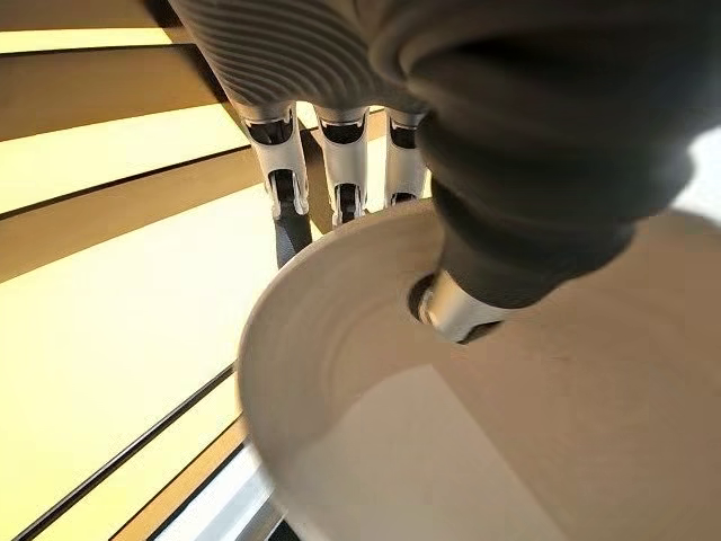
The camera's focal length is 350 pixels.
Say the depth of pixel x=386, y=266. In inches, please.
5.0 inches.
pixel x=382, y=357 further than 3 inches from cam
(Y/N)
Y.
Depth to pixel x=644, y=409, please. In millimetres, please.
131 millimetres.
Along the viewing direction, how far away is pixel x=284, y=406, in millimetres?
137 millimetres.
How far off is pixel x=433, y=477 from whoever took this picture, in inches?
6.0 inches.
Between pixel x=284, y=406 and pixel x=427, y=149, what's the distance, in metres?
0.110 metres.
